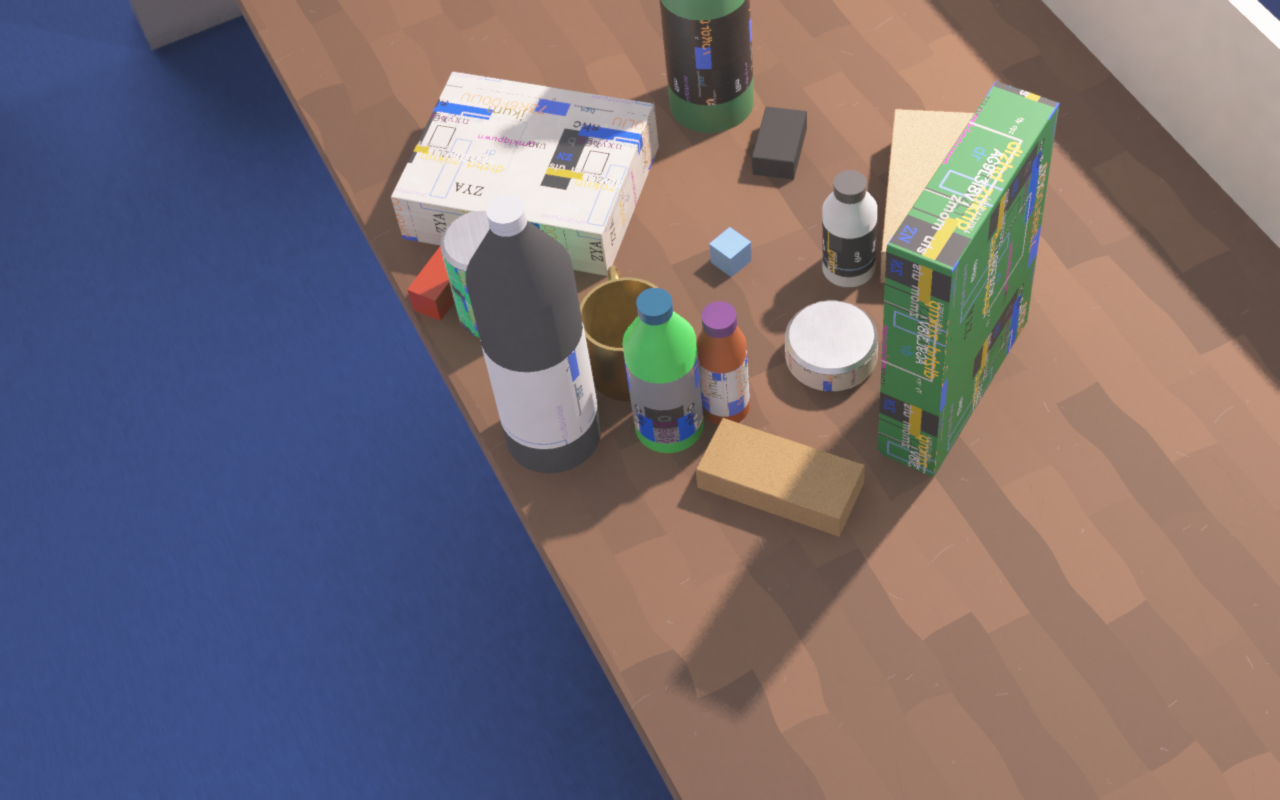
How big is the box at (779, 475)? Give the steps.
Real size ≈ 14.0 cm
Opposite edges: (705, 451), (855, 501)
Size in the image = sqrt((855 - 705)^2 + (501 - 451)^2) = 158 px
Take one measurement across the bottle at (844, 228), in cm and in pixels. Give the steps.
Real size ≈ 5.0 cm
Opposite edges: (822, 228), (876, 228)
Size in the image = 876 - 822 = 54 px
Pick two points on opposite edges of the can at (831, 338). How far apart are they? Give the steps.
Real size ≈ 8.7 cm
Opposite edges: (831, 301), (831, 391)
Size in the image = 391 - 301 = 90 px
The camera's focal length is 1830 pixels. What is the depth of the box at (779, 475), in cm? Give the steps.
Depth = focal length * real size / size in the image = 1830 * 14.0 / 158 = 162.2 cm
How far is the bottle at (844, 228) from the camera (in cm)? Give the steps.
Depth = focal length * real size / size in the image = 1830 * 5.0 / 54 = 169.4 cm
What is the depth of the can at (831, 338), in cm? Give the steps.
Depth = focal length * real size / size in the image = 1830 * 8.7 / 90 = 176.9 cm
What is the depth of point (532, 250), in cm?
144.1
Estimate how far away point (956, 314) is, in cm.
144.4
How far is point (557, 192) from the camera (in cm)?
175.8
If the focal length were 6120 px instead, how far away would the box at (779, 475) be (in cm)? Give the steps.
Depth = focal length * real size / size in the image = 6120 * 14.0 / 158 = 542.3 cm
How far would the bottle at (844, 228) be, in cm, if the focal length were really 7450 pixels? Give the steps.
Depth = focal length * real size / size in the image = 7450 * 5.0 / 54 = 689.8 cm
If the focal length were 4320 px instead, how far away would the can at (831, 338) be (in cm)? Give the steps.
Depth = focal length * real size / size in the image = 4320 * 8.7 / 90 = 417.6 cm
